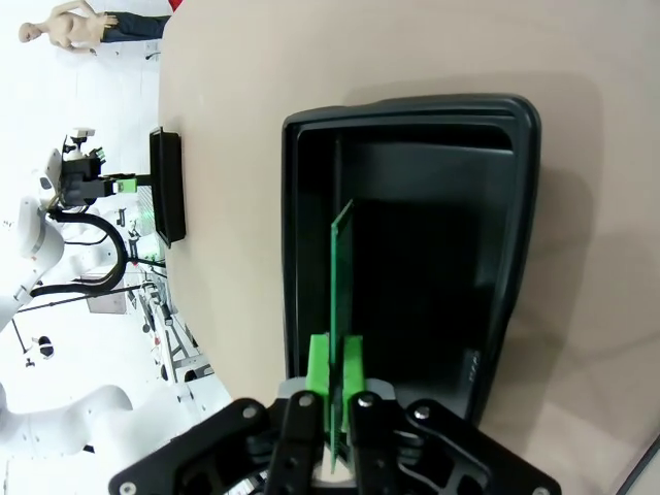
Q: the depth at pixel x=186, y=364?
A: 195.4cm.
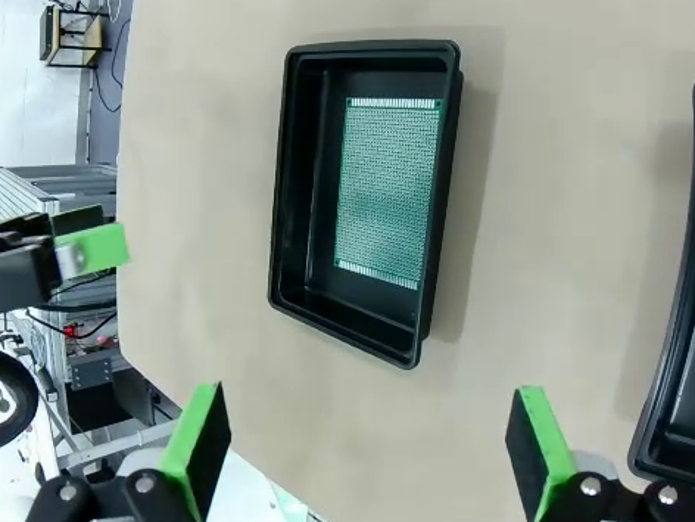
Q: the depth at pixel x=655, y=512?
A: 8.3cm.
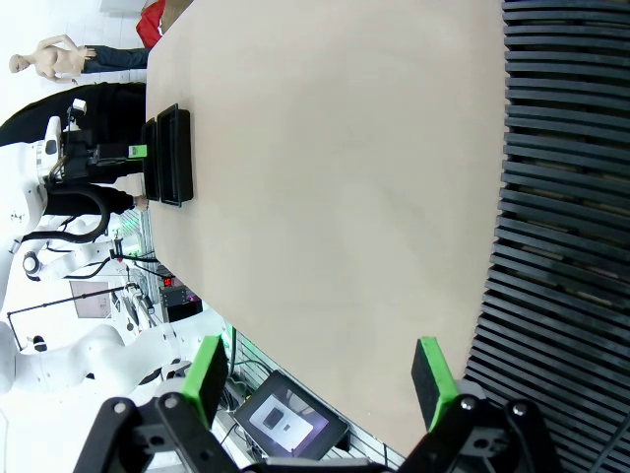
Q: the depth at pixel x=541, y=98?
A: 14.9cm.
